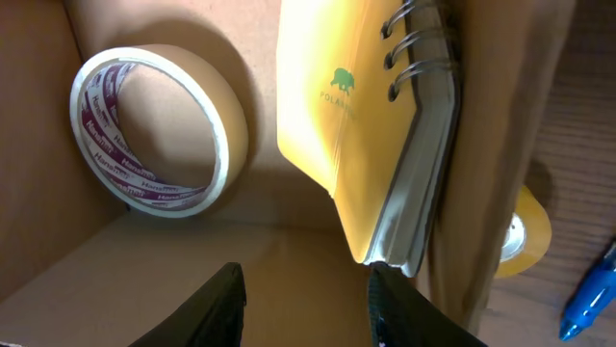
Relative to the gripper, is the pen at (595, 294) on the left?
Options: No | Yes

No

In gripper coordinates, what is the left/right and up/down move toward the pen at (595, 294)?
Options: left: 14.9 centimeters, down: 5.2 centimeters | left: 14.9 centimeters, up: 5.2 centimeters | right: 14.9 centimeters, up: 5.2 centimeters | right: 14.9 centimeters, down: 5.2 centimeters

right: 14.9 centimeters, down: 5.2 centimeters

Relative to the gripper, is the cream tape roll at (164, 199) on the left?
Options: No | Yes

Yes

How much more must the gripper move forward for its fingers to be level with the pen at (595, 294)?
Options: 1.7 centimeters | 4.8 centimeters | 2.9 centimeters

4.8 centimeters

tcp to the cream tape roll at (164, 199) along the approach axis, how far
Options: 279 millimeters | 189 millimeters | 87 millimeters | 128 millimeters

87 millimeters

